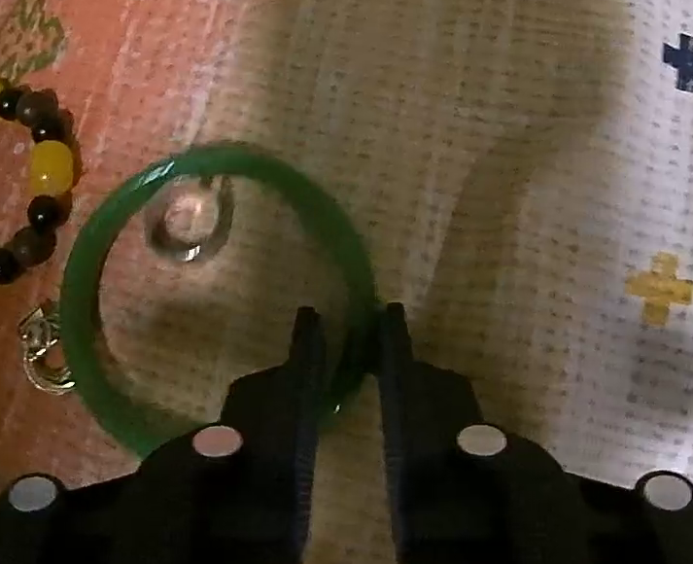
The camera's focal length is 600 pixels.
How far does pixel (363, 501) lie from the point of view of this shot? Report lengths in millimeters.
About 120 millimeters.

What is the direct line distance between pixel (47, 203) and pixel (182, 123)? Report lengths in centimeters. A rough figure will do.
Around 4 centimeters.

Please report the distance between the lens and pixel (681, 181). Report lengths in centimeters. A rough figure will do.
About 12 centimeters from the camera.

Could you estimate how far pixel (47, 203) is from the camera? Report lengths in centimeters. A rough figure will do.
Approximately 14 centimeters.

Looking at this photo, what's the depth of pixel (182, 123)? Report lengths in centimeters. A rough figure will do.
14 centimeters or so.

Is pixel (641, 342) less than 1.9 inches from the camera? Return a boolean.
False

